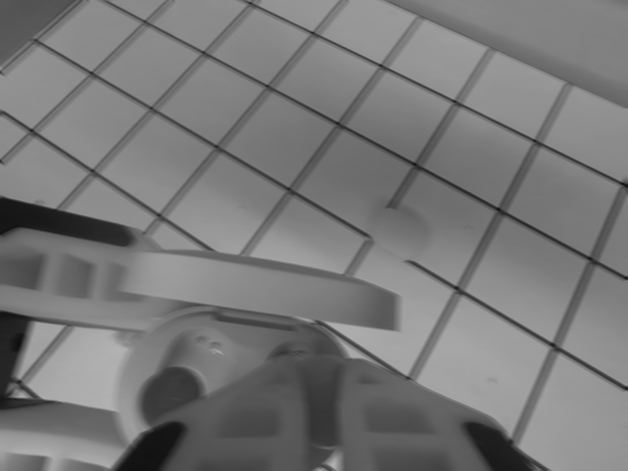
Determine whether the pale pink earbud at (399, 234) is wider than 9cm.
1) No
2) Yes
1
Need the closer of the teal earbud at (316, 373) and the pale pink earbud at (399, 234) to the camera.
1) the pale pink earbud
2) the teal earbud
2
